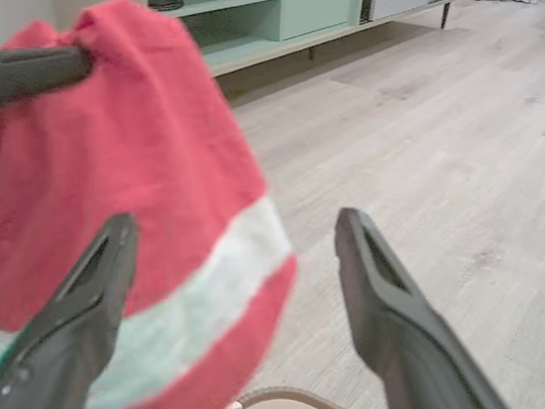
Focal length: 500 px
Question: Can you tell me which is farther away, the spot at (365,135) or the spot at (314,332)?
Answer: The spot at (365,135).

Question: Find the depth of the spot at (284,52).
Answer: 5 ft.

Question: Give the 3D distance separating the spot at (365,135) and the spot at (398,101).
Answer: 1 ft.

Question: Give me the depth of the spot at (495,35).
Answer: 9 ft.

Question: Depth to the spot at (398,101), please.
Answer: 6 ft.

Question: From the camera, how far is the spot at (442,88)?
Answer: 6 ft.

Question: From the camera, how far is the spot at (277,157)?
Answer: 4 ft.

